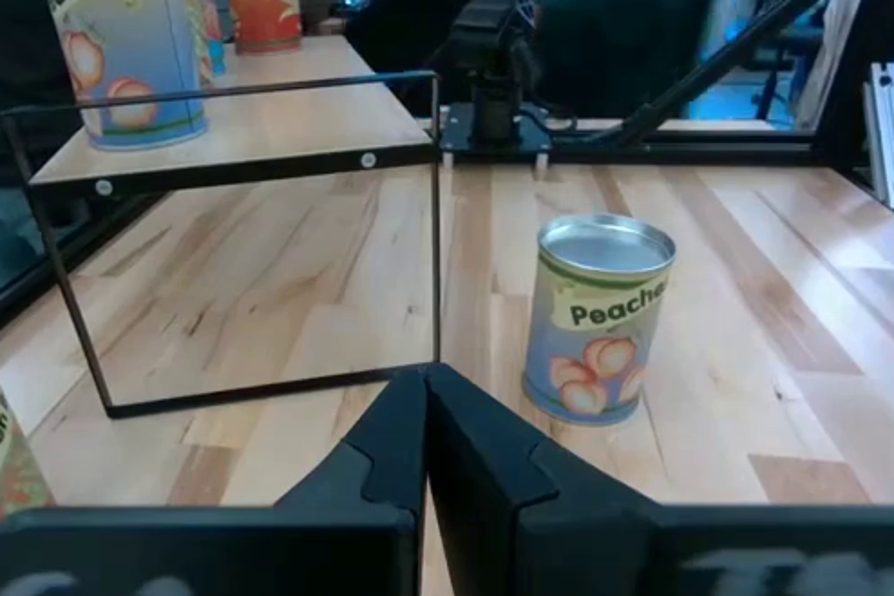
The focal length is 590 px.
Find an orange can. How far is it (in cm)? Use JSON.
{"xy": [261, 37], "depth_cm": 53.2}
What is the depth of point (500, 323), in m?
0.414
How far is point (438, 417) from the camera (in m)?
0.086
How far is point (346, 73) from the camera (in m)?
0.458
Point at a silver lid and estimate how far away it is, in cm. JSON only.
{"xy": [610, 245], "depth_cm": 30.8}
